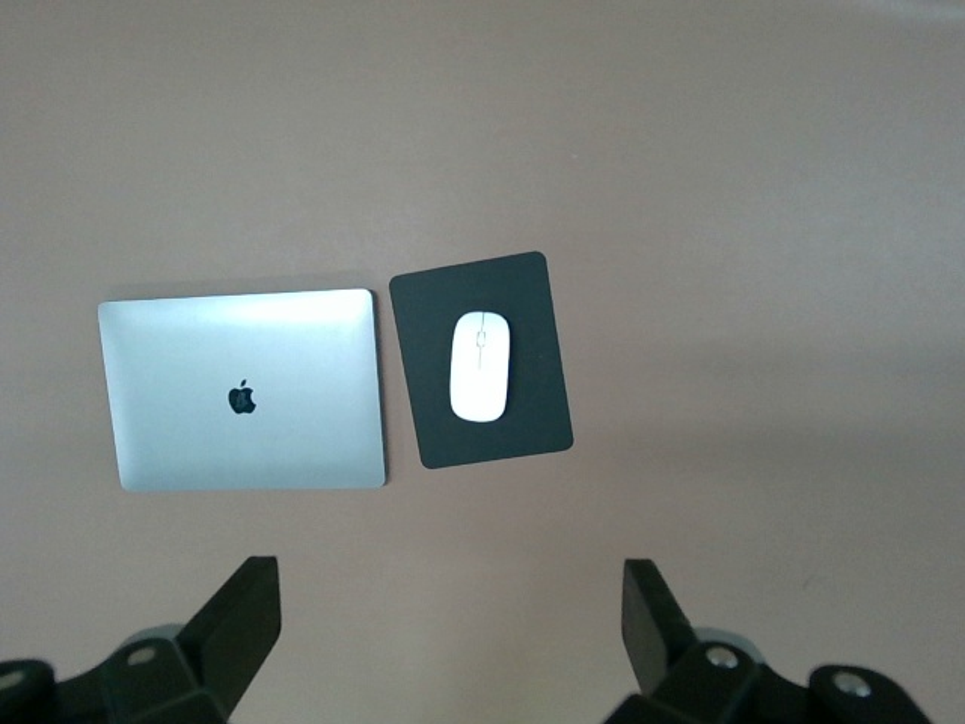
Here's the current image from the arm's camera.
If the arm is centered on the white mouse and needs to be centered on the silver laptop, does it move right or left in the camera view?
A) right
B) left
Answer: B)
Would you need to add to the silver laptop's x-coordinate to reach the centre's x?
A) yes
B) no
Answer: A)
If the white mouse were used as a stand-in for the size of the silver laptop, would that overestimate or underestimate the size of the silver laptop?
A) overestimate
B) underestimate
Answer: B)
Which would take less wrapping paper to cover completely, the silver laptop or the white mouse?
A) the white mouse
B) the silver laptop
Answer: A)
